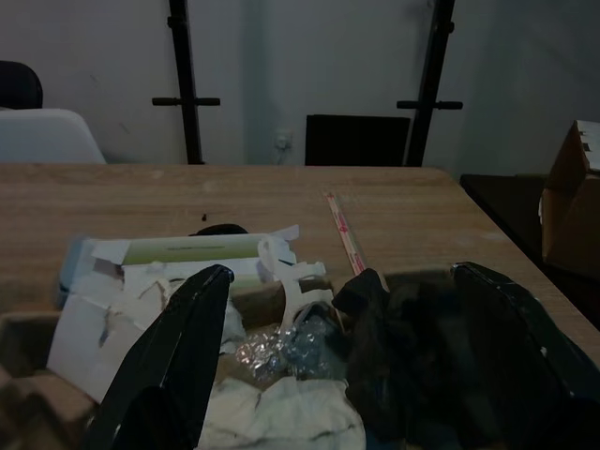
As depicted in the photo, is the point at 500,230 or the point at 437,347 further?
the point at 500,230

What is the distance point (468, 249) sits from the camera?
43.2 cm

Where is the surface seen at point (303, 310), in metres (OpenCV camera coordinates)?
(-0.001, 0.060, 0.263)

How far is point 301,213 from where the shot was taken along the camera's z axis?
0.49 metres

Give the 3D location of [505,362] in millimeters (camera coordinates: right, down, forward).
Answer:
(41, 29, 79)

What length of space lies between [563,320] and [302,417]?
272 millimetres

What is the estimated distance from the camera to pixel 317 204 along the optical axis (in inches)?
20.18

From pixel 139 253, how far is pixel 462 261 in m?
0.32

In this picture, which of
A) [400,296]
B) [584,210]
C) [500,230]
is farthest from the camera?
[500,230]

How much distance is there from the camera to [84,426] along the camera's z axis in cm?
20.7

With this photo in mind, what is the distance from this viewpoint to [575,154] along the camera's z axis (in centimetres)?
48.2

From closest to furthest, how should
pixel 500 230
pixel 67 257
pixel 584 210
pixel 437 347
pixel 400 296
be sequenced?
pixel 437 347 → pixel 400 296 → pixel 67 257 → pixel 584 210 → pixel 500 230

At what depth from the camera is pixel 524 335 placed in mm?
74

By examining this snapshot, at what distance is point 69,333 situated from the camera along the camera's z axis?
0.23m

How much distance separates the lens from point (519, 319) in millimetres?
76

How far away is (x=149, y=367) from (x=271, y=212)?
426 millimetres

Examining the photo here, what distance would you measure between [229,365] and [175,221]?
27.6 centimetres

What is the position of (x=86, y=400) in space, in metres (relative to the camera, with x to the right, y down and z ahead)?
(-0.123, 0.099, 0.213)

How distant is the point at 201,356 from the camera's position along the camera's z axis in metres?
0.08

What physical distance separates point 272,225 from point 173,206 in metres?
0.14

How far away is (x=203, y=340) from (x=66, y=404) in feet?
0.62

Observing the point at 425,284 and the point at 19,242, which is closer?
the point at 425,284
